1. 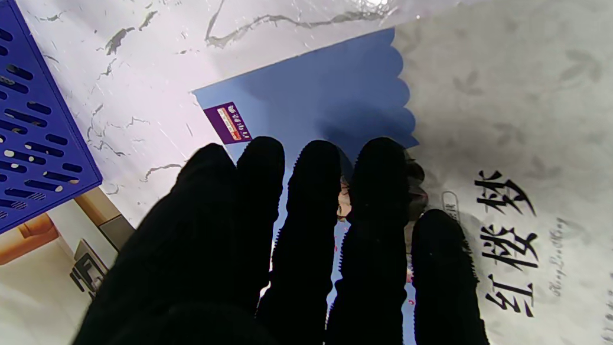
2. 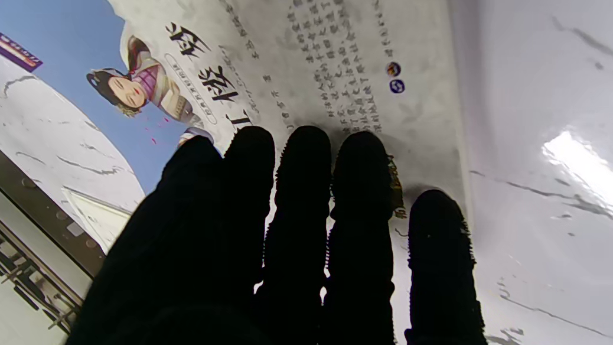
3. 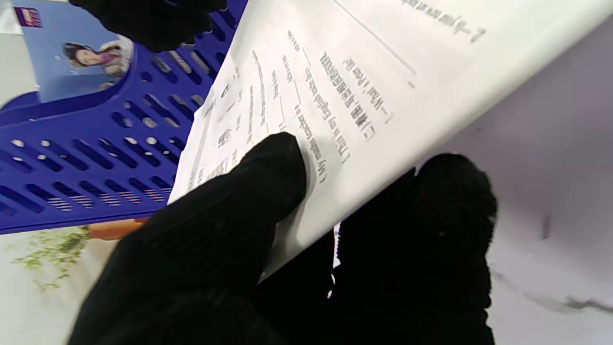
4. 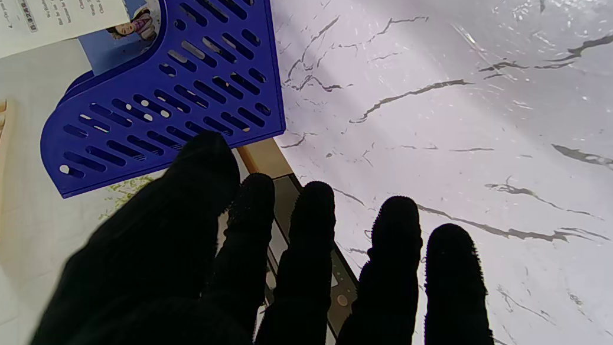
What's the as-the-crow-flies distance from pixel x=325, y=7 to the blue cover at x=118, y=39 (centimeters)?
32.2

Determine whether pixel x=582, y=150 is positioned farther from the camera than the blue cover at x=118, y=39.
No.

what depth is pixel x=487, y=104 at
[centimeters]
17.9

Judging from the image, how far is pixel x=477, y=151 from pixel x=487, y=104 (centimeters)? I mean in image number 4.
2.9

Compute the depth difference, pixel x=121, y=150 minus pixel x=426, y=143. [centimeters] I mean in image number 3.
26.2

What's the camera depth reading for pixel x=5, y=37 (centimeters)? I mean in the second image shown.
24.0

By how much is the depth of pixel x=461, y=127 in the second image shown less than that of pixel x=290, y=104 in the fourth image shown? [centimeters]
33.4

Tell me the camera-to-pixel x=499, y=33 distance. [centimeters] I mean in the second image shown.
8.5

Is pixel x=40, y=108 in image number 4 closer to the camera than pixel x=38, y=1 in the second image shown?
No.

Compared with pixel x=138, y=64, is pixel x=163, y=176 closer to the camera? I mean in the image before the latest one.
No.

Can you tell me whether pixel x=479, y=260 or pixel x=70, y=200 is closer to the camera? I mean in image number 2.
pixel x=479, y=260

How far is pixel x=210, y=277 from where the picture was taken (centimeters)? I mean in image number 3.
6.3

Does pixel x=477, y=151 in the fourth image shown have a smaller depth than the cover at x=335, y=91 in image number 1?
No.

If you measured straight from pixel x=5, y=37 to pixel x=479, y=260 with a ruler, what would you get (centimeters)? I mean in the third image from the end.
35.2

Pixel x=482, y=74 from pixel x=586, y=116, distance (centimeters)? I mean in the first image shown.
2.6

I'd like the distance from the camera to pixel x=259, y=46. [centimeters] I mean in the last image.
41.1

